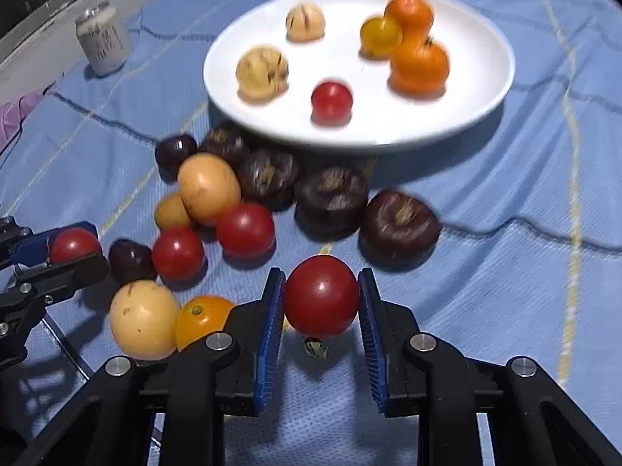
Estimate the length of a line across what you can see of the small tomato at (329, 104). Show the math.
True size: about 2.8 cm
Edge pixels: (311, 104), (352, 104)
Size in the image = 352 - 311 = 41 px
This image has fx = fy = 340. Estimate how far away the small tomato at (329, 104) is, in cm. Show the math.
Distance from the camera = focal length * true size / size in the image = 340 * 2.8 / 41 = 23.2 cm
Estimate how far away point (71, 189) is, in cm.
24.3
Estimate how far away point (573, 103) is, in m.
0.231
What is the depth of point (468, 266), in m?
0.165
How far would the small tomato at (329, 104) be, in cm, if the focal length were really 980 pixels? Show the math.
Distance from the camera = focal length * true size / size in the image = 980 * 2.8 / 41 = 66.9 cm
